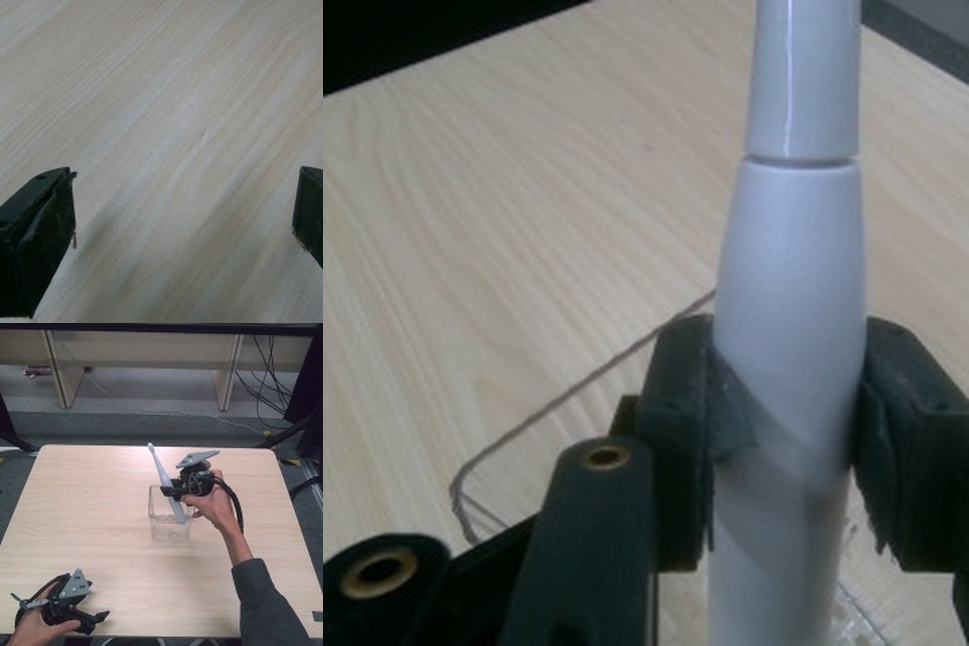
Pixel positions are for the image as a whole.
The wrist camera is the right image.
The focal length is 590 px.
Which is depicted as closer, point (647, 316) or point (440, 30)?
point (647, 316)

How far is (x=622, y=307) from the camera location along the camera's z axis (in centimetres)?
29.6

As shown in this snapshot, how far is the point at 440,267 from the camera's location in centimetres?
32.8

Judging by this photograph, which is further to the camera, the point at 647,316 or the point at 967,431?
the point at 647,316

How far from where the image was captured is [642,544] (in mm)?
57

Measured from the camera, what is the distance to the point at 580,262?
0.318 meters

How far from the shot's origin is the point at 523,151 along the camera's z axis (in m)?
0.378

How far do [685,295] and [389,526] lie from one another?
0.162m

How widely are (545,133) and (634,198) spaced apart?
8.8 cm

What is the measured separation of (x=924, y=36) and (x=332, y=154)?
153.3 centimetres

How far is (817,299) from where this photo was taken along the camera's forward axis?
7.9 centimetres

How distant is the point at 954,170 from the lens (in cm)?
32.2

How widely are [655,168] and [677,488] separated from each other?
303 mm

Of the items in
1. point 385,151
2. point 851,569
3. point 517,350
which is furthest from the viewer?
point 385,151

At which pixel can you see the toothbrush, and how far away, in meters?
[790,334], 0.080 meters

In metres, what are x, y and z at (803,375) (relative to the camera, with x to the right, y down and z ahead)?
(0.023, 0.008, 0.082)

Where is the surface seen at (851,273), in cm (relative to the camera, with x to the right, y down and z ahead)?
(2.9, -0.7, 8.0)

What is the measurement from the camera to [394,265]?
334 mm
